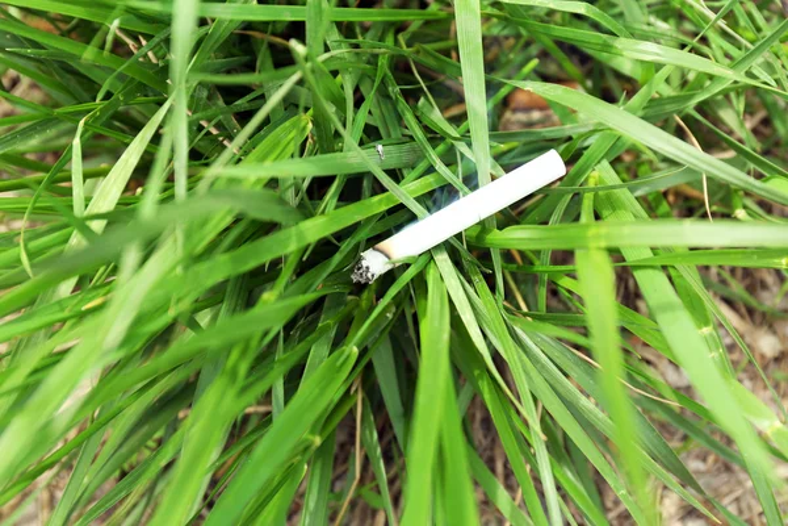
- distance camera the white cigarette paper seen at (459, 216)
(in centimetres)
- Looks like 23.3 centimetres.
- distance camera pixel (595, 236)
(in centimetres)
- Looks like 19.3 centimetres.
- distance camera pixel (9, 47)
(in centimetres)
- Looks like 27.0 centimetres.
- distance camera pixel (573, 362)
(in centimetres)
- Looks like 24.5 centimetres.
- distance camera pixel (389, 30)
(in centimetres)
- Looks like 28.8 centimetres.
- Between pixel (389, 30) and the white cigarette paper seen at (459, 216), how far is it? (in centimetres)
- I get 9.3 centimetres.
